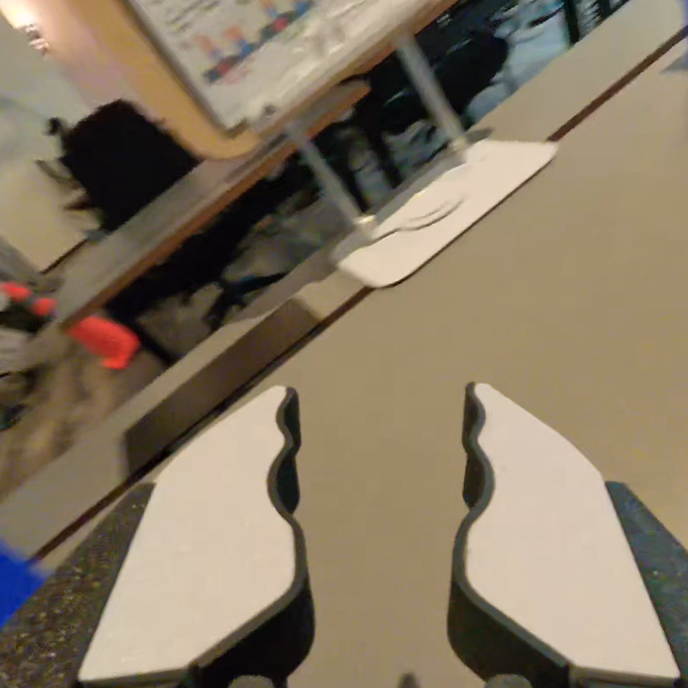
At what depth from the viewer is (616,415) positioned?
25.1cm

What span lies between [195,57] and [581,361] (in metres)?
0.42

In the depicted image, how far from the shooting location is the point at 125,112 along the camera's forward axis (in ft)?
9.26

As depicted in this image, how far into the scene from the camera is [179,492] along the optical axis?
0.09m

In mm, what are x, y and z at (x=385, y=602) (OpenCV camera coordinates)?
(23, 141, 240)

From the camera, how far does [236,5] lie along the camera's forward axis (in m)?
0.49

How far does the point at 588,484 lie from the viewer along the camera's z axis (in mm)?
87

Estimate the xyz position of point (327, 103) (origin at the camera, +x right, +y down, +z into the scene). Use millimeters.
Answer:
(-37, -720, 1724)

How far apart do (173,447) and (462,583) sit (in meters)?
0.47

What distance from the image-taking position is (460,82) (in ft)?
7.23

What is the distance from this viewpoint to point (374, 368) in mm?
404

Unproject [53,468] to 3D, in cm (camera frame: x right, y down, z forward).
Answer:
(-34.9, 15.9, 60.4)

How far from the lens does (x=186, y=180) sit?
6.970 ft

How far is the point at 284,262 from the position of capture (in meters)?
3.08
